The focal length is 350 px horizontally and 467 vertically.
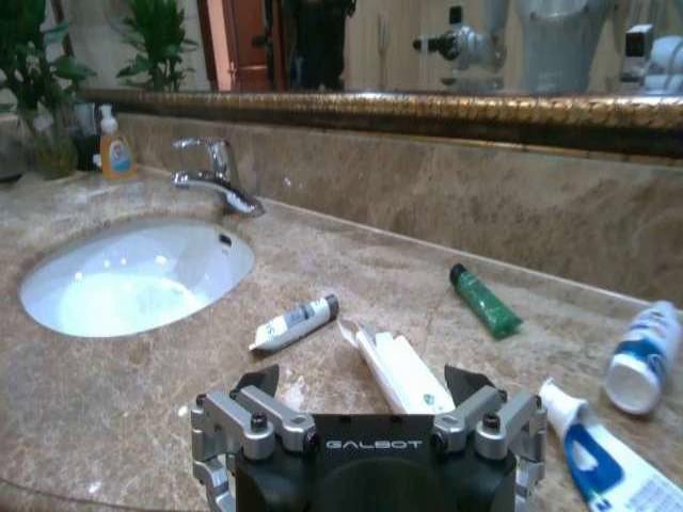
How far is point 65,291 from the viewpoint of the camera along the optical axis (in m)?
0.53

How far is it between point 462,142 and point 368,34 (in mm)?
1935

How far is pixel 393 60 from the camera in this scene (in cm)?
241.1

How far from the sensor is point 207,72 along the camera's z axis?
1.71m

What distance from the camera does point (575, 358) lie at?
353mm

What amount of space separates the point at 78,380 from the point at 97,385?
0.03 m

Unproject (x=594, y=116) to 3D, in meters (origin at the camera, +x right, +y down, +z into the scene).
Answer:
(0.295, -0.129, 0.401)

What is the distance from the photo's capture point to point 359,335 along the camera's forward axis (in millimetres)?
370

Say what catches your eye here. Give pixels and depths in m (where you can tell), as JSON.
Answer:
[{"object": "dark cap", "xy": [332, 306], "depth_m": 0.425}, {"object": "small dark green tube", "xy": [486, 301], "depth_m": 0.409}, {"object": "blue band", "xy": [644, 356]}, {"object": "long white tube", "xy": [398, 370], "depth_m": 0.334}]

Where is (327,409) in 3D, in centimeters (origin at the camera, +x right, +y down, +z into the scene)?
(-1.5, 10.1, 32.2)

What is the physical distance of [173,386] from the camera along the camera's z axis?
357 mm

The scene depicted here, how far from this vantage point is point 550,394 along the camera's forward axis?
29.1cm

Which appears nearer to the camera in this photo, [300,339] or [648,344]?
[648,344]

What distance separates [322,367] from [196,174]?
17.95 inches

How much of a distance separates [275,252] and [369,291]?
0.626 ft

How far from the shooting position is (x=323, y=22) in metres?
1.57

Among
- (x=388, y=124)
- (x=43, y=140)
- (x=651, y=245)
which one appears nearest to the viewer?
(x=651, y=245)

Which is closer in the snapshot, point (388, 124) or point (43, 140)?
point (388, 124)
